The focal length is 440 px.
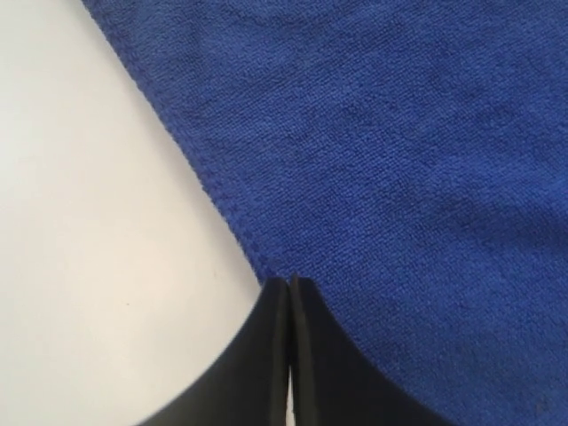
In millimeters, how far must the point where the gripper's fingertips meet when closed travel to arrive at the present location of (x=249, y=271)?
29

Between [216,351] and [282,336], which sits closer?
[282,336]

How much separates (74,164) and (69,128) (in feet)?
0.044

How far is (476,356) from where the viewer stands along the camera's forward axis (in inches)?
5.31

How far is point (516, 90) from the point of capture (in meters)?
0.152

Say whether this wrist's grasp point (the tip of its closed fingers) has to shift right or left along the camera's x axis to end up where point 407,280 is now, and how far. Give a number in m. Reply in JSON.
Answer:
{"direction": "right", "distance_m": 0.038}

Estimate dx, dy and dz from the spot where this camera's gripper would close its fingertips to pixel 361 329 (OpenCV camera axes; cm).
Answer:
(2.3, 1.0, 1.6)

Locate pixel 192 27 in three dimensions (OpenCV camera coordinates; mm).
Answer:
(-31, -58, 153)

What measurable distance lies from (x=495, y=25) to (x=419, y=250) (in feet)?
0.277

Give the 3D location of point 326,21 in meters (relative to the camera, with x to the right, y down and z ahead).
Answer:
(0.016, -0.061, 0.156)

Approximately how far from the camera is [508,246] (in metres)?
0.144

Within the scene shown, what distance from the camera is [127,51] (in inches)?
5.98

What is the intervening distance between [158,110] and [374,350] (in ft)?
0.343

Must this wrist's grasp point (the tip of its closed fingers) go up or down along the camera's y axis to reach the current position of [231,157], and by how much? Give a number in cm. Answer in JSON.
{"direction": "up", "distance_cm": 4.4}

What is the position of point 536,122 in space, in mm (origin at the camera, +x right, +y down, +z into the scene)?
(87, -24, 151)

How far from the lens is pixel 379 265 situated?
0.459 ft

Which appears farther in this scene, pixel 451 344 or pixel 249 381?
pixel 451 344

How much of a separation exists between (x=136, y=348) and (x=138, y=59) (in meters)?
0.096

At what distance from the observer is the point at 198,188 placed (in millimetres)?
150

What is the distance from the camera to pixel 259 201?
14.3cm

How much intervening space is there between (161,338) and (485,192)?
11.5cm

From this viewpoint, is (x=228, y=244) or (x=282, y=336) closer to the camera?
(x=282, y=336)

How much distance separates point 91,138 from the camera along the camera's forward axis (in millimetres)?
154

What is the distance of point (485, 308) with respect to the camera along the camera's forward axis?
0.138 m

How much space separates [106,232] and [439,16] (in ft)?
0.451
